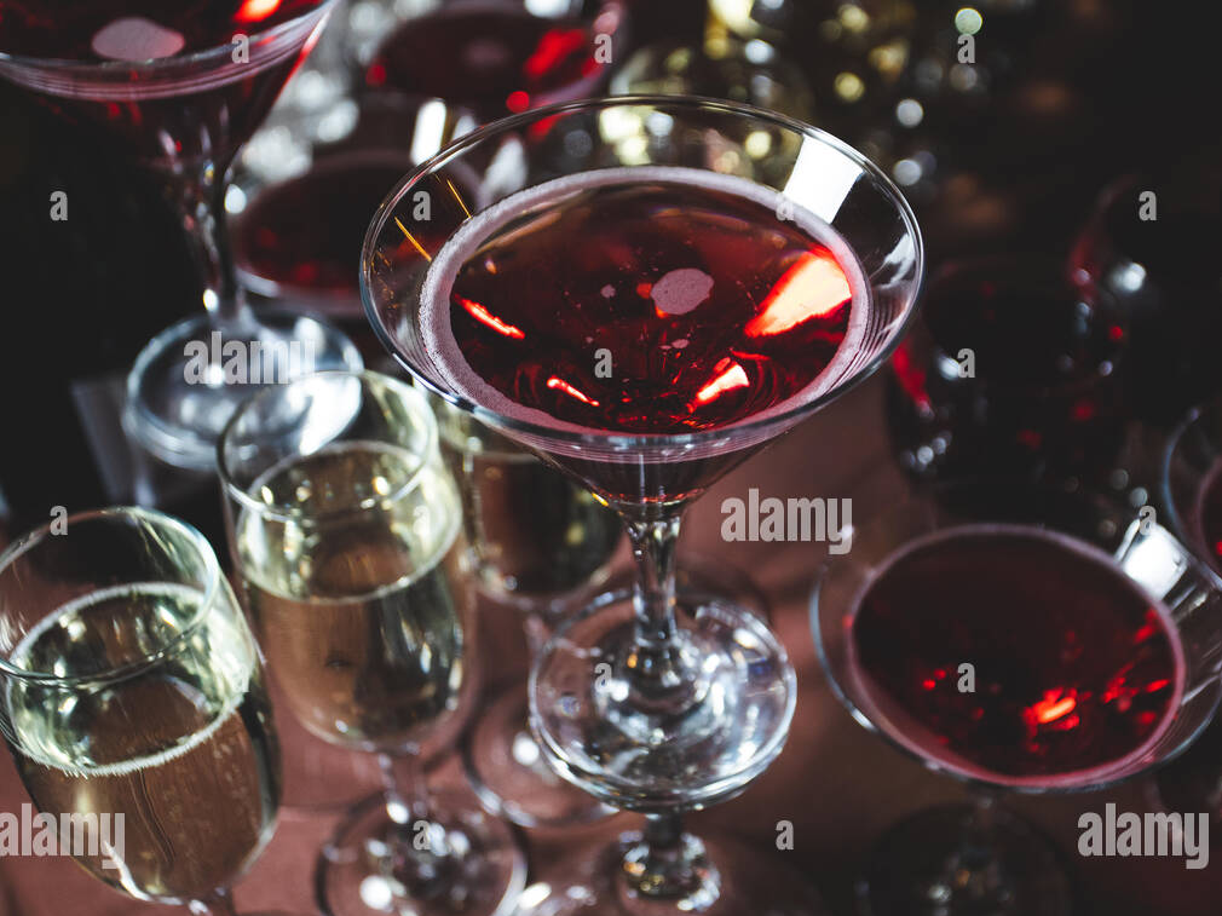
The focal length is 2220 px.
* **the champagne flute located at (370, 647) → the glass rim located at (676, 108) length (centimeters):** 14
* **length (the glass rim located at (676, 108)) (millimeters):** 113
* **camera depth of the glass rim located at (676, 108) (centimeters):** 48
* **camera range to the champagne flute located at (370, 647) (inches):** 19
